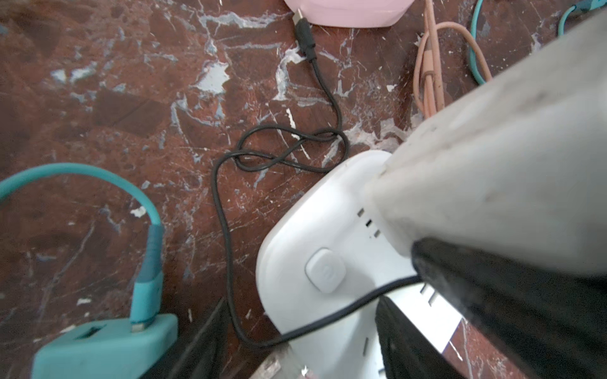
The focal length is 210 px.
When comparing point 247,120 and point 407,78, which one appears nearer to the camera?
point 247,120

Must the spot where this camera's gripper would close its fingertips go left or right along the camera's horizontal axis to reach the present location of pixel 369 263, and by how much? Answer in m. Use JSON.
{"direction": "right", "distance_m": 0.032}

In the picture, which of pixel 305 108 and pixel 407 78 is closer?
pixel 305 108

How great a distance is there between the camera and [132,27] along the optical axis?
0.115 meters

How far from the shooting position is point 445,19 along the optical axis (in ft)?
0.580

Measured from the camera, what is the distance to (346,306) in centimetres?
9.5

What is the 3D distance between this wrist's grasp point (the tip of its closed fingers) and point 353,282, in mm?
27

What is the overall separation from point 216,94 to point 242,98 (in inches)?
0.57

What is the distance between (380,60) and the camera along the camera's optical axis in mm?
154

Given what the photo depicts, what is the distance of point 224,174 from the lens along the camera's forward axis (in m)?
0.118

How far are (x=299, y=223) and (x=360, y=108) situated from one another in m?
0.092

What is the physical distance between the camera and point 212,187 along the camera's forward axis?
11.5 centimetres

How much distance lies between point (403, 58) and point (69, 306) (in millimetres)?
238

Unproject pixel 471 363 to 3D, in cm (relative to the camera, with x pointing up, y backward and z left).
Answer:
(-11.0, -14.2, -11.4)

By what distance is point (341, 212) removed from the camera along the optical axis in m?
0.099

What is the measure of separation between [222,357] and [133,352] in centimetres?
3.2

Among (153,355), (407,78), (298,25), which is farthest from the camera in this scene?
(407,78)

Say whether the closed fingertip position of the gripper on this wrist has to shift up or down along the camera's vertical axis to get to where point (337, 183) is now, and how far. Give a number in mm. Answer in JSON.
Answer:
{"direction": "up", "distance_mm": 53}

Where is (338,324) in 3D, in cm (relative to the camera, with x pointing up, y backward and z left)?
(-5.6, -9.3, -1.6)

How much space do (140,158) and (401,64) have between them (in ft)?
0.591

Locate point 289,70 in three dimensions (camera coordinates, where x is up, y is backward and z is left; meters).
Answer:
(0.070, -0.135, 0.008)

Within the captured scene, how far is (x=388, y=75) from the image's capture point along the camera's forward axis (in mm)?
154

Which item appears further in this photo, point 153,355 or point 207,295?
point 207,295

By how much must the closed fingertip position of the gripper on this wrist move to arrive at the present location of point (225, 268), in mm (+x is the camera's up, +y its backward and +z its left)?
(11, -18, 40)

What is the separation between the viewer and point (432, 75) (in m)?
0.144

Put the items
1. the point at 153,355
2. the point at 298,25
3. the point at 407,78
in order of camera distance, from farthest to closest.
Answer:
the point at 407,78 → the point at 298,25 → the point at 153,355

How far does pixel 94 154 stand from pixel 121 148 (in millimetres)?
12
